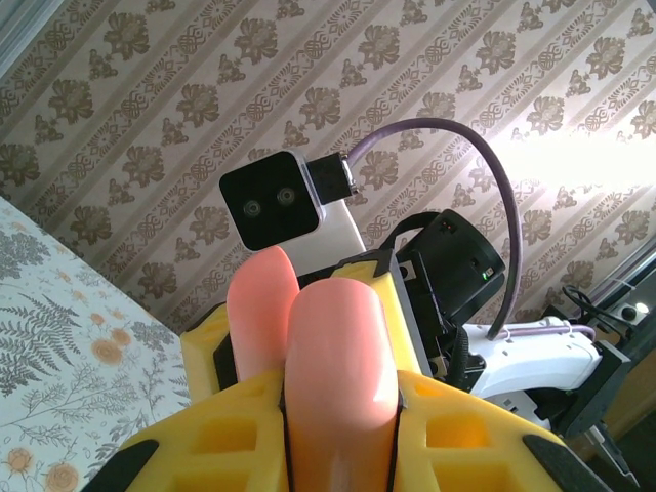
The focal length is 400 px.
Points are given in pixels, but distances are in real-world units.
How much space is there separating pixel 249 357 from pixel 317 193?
4.51 inches

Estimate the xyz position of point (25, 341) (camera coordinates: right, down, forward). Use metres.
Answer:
(-0.329, 0.102, 0.424)

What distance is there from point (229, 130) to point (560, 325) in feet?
1.769

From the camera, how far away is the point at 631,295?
28.17 inches

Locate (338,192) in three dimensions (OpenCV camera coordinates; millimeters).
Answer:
(4, -27, 195)

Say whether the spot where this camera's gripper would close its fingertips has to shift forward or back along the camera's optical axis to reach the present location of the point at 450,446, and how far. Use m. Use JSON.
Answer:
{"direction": "back", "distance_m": 0.024}

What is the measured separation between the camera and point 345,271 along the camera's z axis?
0.157 metres

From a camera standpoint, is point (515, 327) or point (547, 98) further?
point (547, 98)

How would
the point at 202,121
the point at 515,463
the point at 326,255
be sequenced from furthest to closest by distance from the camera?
the point at 202,121, the point at 326,255, the point at 515,463

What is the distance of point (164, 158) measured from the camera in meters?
0.647

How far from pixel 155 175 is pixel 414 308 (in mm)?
587

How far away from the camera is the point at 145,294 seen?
2.294 feet

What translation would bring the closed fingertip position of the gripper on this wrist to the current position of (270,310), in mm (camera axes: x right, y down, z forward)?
(-16, -19, 0)

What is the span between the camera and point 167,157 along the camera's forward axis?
647 mm

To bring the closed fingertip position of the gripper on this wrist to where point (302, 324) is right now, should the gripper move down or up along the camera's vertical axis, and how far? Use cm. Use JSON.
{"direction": "up", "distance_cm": 2.0}

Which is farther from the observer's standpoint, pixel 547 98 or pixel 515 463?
pixel 547 98

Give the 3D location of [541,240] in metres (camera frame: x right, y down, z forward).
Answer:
(0.390, -0.012, 0.736)

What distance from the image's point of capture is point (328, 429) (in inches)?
2.53

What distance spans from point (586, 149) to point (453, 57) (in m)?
0.293

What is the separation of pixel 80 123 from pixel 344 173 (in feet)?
2.005

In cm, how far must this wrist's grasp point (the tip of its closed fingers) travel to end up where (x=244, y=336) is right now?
2.6

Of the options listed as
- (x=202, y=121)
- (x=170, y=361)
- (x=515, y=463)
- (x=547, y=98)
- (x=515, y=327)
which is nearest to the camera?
(x=515, y=463)

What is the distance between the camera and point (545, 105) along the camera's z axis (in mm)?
681

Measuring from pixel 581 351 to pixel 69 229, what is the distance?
29.51 inches

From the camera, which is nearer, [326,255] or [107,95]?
[326,255]

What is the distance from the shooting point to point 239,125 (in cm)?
64.6

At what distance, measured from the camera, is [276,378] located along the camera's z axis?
0.086 meters
